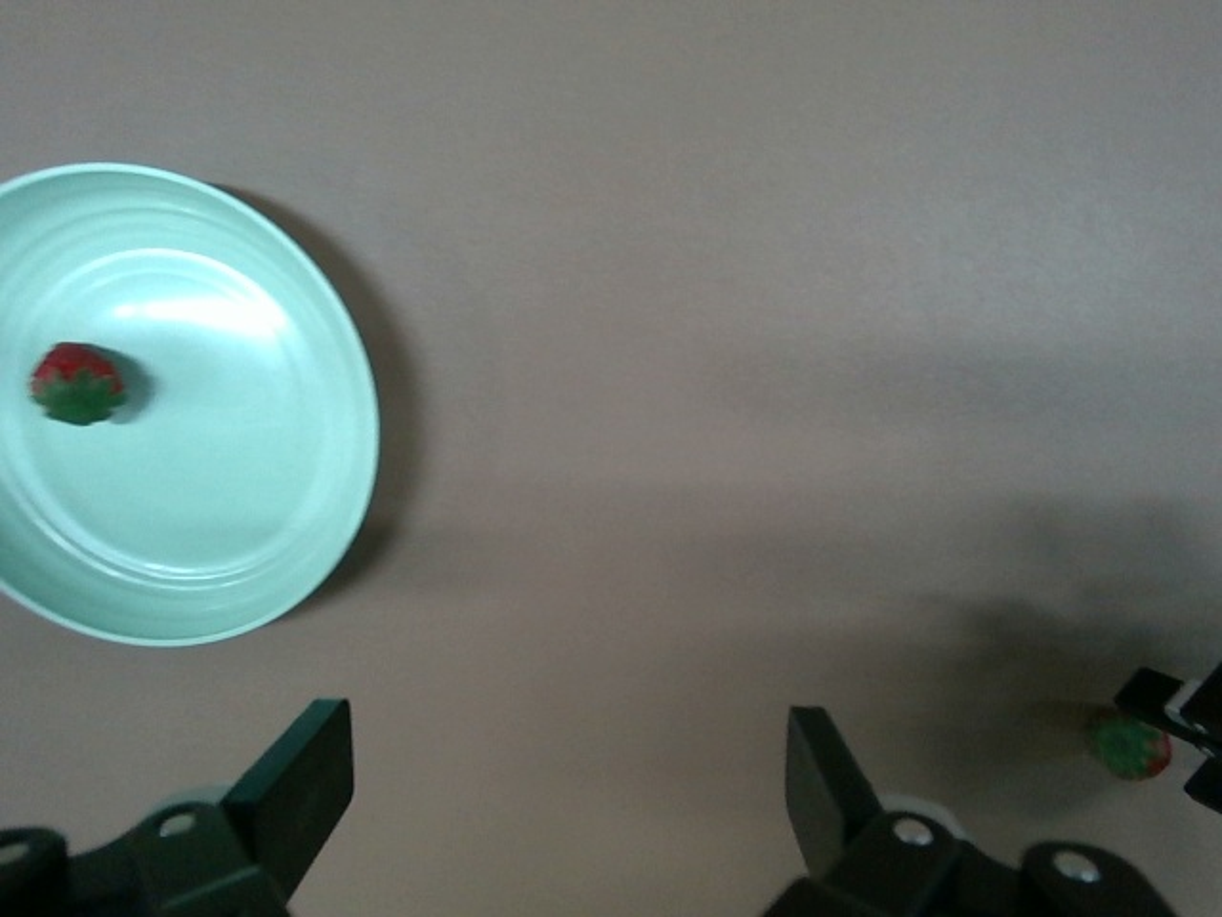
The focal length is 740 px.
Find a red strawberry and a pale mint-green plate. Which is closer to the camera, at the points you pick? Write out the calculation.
Red strawberry: at (73, 383), depth ≈ 29.3 cm
Pale mint-green plate: at (172, 524), depth ≈ 33.1 cm
Depths: 29.3 < 33.1
Answer: red strawberry
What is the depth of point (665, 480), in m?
0.33
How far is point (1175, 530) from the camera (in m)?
0.34
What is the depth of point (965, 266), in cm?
31.3
